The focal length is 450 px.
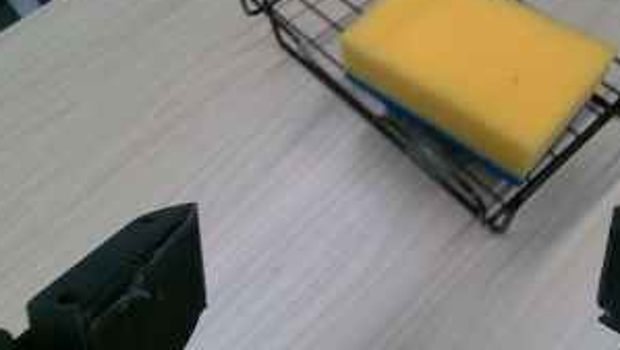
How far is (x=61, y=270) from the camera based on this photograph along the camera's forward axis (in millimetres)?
265

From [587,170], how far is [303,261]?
6.42 inches

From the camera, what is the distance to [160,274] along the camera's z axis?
7.8 cm

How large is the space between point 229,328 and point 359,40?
160 mm

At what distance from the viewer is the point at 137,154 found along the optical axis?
11.65 inches

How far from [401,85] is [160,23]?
215mm

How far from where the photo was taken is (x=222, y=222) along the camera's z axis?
26.1cm

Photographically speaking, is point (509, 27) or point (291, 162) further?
point (291, 162)

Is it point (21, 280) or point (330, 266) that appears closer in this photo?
point (330, 266)

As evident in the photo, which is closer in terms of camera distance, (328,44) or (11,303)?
(11,303)

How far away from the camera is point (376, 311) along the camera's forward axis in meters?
0.219

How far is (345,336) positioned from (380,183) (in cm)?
8.6

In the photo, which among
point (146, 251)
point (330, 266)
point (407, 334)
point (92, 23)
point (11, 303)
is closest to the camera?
point (146, 251)

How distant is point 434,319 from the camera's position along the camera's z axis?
21.1 cm

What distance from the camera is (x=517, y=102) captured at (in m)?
0.192

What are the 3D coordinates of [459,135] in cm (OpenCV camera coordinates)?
(7.1, -1.9, 20.9)

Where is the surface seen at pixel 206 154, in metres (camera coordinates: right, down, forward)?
(-0.062, -0.012, 0.286)

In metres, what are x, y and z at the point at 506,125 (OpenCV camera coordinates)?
(0.086, -0.022, 0.188)

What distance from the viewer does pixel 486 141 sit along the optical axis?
198mm

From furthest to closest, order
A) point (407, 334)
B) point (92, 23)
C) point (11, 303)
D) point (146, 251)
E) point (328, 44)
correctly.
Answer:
1. point (92, 23)
2. point (328, 44)
3. point (11, 303)
4. point (407, 334)
5. point (146, 251)

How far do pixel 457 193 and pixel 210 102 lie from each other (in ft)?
0.555

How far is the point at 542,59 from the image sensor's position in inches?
7.92

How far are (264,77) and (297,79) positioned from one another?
0.023 metres
